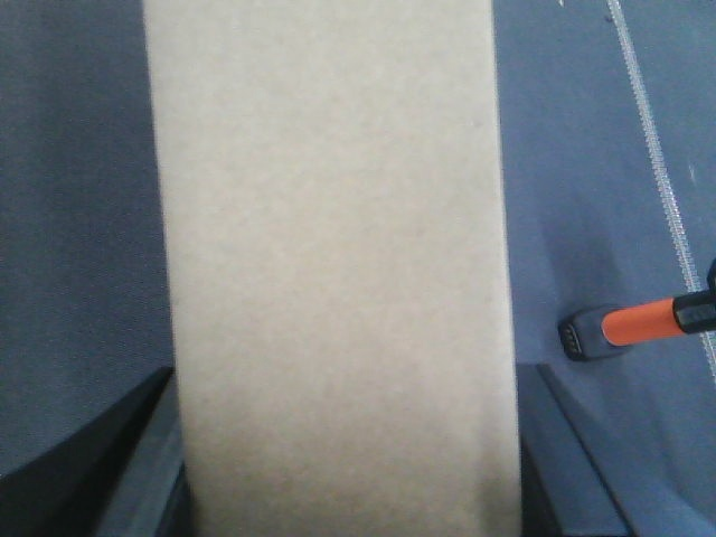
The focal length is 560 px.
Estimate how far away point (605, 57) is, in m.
0.685
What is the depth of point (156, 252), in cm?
35.4
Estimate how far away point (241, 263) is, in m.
0.072
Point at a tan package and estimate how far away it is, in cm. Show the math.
Pixel: (327, 129)
Endpoints: (171, 278), (504, 257)
Size in pixels = √((504 − 171)² + (278 − 257)²) = 334 px
Actual size ≈ 4.4 cm
Distance from the camera = focal length × actual size ÷ size in pixels = 560 × 4.4 ÷ 334 = 7.4 cm
